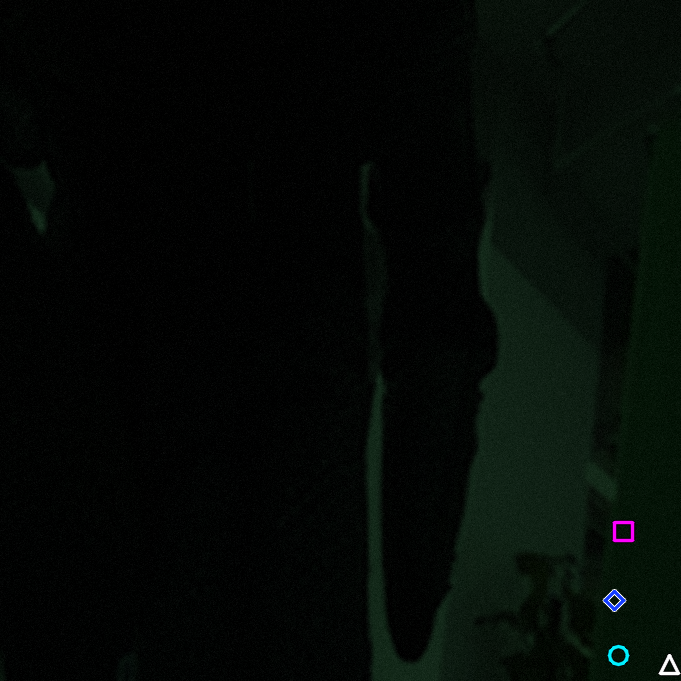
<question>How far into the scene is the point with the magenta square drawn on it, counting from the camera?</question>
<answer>1.29 m</answer>
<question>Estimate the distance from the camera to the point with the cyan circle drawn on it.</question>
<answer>1.23 m</answer>
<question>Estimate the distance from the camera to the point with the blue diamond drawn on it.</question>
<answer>1.27 m</answer>
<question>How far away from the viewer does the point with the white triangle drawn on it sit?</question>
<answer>1.15 m</answer>
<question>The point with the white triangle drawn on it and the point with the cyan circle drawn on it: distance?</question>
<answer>0.10 m</answer>
